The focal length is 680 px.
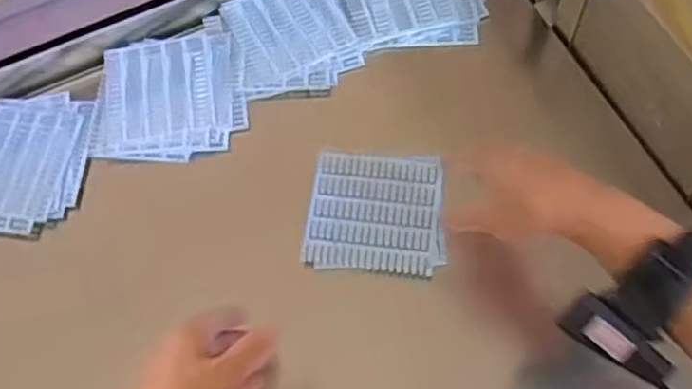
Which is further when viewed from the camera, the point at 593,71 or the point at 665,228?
the point at 593,71

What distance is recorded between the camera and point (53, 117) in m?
0.659

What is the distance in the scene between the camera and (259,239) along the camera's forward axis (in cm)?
101.2

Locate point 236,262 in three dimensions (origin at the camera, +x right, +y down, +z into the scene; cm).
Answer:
(-15.9, 9.9, 99.7)

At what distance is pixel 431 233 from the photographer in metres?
0.572

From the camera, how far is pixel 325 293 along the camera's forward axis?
102.4 centimetres

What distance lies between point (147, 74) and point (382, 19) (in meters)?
0.237

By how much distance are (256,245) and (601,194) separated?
66.4 centimetres

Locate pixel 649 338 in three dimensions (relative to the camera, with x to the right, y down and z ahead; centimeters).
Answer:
(18.2, 8.6, 40.5)

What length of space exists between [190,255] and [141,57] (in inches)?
14.36

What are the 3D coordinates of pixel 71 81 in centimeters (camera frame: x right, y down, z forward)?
(-27.4, -11.3, 68.7)

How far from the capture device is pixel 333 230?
0.585 metres

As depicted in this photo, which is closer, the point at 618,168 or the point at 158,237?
the point at 618,168

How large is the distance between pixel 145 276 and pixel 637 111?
2.147ft

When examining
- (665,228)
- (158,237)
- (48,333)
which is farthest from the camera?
(158,237)

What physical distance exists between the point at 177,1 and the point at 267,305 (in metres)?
0.482

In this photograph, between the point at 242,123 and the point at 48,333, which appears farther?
the point at 48,333

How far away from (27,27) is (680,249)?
583 millimetres

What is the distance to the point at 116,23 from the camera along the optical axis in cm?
68.3

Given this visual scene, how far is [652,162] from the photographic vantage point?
61.9 centimetres

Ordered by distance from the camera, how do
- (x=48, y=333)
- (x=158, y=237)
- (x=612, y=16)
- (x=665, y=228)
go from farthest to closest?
1. (x=158, y=237)
2. (x=48, y=333)
3. (x=612, y=16)
4. (x=665, y=228)

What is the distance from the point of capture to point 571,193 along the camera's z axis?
1.393 feet

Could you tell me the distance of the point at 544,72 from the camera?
0.736 meters
